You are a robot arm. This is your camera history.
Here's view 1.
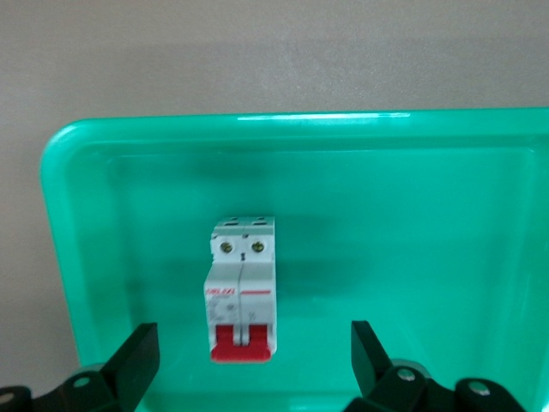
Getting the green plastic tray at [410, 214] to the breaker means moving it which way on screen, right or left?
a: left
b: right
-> a
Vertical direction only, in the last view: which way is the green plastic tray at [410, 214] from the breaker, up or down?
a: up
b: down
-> a
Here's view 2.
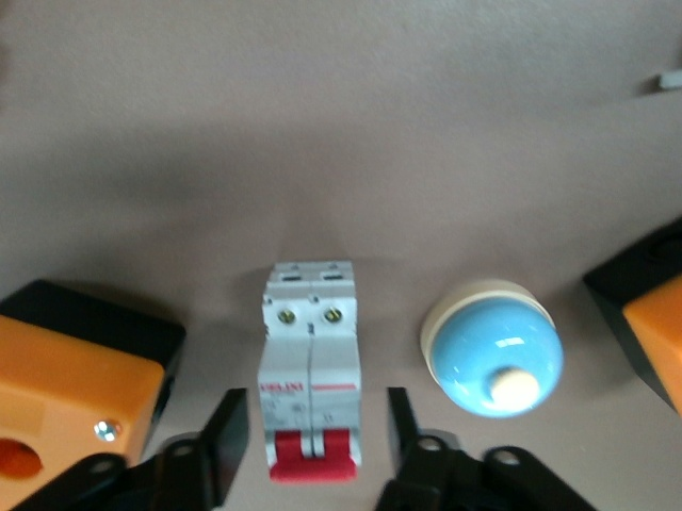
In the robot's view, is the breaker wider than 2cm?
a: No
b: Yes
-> b
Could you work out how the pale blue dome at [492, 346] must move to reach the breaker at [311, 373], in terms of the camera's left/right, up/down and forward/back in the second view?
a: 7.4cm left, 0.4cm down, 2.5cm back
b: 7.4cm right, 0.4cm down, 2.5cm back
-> a
